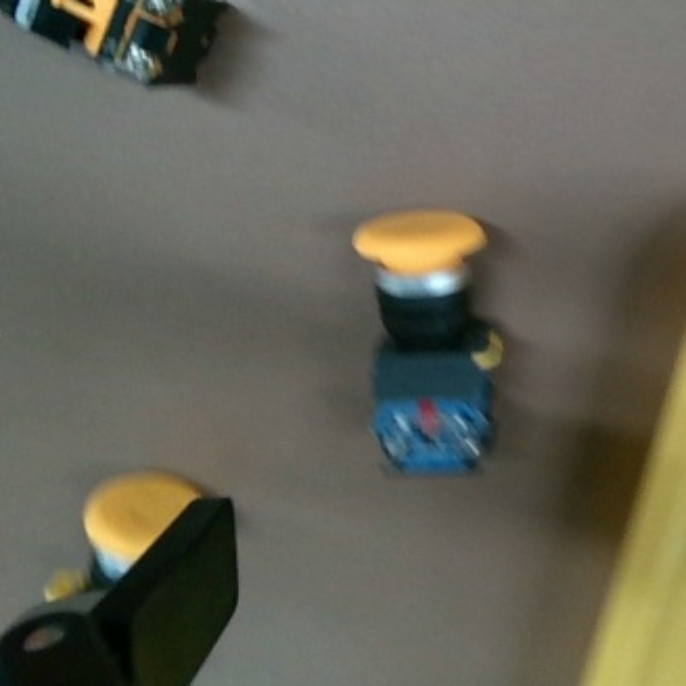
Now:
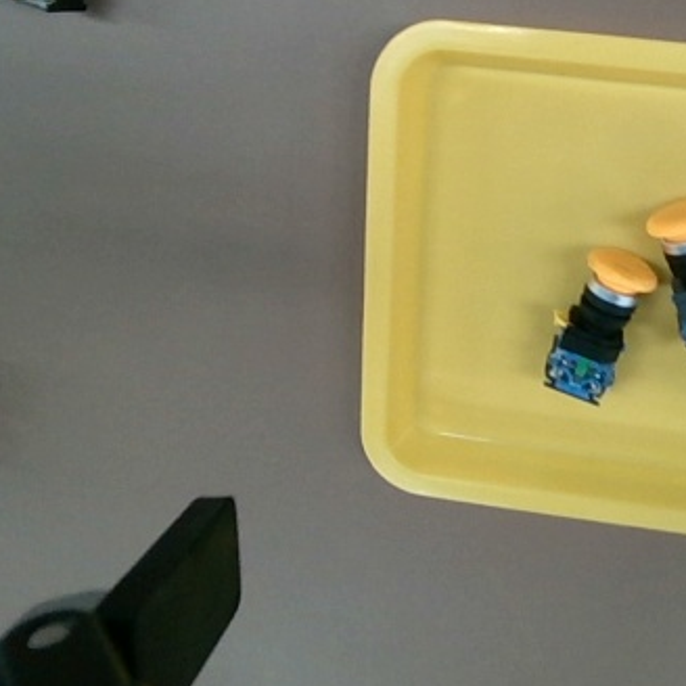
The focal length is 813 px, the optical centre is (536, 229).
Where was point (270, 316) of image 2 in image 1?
[408, 600]
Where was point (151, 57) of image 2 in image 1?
[293, 175]
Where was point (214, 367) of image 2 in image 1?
[294, 664]
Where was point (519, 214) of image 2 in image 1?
out of view
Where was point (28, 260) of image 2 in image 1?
[2, 465]
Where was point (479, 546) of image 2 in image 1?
out of view
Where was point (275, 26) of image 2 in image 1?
[520, 158]
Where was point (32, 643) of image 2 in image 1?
on the gripper
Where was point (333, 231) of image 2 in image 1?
[544, 485]
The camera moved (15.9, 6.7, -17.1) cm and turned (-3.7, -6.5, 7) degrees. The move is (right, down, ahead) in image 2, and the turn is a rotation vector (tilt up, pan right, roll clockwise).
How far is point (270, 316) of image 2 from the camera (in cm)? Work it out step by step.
In image 1: (408, 600)
Lens distortion: small
Without the rotation = (408, 600) rotated by (3.7, 6.5, -7) degrees = (544, 542)
Shift in x = 544 - 270 = 274 px
Pixels from centre = 544 - 536 = 8 px
Depth = (focal length * move right - pixels from centre * move ahead) / shift = (813 * 15.9 - 8 * (-17.1)) / 274 = (12926.7 - (-136.8)) / 274 = 13063.5 / 274 = 47.7 cm
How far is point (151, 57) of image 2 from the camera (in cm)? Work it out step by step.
In image 1: (293, 175)
Lens distortion: small
Without the rotation = (293, 175) rotated by (3.7, 6.5, -7) degrees = (382, 148)
Shift in x = 382 - 151 = 231 px
Pixels from centre = 382 - 536 = -154 px
Depth = (focal length * move right - pixels from centre * move ahead) / shift = (813 * 15.9 - (-154) * (-17.1)) / 231 = (12926.7 - 2633.4) / 231 = 10293.3 / 231 = 44.6 cm
